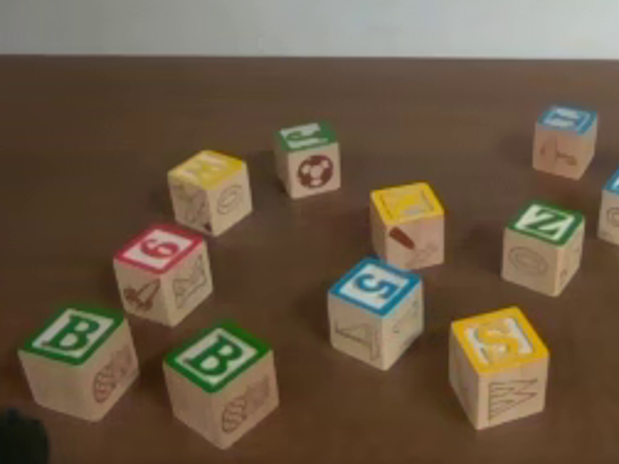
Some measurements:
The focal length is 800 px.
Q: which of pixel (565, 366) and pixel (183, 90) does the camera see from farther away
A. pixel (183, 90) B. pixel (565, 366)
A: A
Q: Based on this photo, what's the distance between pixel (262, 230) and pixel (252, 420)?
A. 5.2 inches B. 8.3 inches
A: A
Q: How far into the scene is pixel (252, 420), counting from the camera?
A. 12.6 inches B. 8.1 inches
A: A
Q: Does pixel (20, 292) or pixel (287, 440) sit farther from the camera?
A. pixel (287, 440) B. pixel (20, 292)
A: B
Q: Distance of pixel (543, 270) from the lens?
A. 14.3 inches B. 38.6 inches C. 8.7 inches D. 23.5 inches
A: A
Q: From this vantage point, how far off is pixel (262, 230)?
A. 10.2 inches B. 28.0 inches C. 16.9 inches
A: C
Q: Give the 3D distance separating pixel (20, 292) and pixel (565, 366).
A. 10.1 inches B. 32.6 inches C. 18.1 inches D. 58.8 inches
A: A
